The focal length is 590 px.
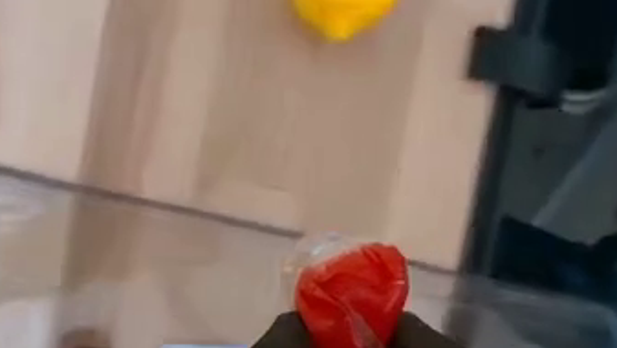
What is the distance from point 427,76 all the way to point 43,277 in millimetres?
194

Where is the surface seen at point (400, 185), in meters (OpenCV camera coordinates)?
(0.043, 0.006, 0.288)

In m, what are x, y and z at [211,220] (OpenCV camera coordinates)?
(-0.042, 0.020, 0.255)

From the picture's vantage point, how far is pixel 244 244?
26.1 centimetres

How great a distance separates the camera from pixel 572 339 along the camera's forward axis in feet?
1.08

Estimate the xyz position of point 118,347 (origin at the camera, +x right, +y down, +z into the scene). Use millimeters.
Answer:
(-81, 73, 242)

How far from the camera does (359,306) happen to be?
0.09 meters

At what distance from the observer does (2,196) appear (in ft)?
0.74

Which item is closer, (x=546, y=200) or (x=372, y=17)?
(x=372, y=17)

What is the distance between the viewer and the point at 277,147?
26.5 centimetres

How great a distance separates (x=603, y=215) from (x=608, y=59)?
0.08 meters

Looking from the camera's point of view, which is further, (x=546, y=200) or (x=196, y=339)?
(x=546, y=200)

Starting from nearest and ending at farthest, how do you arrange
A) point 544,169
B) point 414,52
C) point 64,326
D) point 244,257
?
point 64,326 → point 244,257 → point 414,52 → point 544,169

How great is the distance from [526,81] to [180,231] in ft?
0.60

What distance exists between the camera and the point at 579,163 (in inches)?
12.85

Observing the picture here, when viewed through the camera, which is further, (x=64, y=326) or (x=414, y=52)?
(x=414, y=52)

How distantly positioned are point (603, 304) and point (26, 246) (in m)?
0.30

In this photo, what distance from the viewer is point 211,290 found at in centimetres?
25.6

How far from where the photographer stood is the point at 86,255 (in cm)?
23.7

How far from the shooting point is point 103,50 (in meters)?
0.24

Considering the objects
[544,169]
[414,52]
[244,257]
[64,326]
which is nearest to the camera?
[64,326]

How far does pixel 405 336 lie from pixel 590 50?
283 millimetres

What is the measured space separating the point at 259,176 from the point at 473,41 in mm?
126
